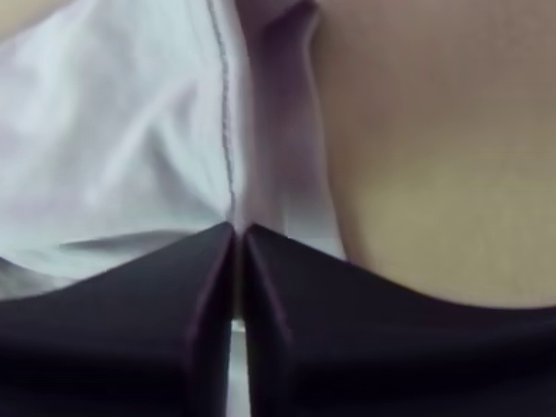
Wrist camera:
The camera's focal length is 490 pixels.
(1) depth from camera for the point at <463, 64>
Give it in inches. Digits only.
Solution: 5.1
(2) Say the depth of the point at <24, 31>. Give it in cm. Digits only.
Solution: 16.5
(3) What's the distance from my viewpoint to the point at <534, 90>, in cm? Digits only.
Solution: 12.5
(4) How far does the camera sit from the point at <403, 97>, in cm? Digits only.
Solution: 13.4
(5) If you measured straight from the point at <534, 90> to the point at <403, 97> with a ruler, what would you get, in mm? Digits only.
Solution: 40
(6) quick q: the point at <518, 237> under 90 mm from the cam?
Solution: No.
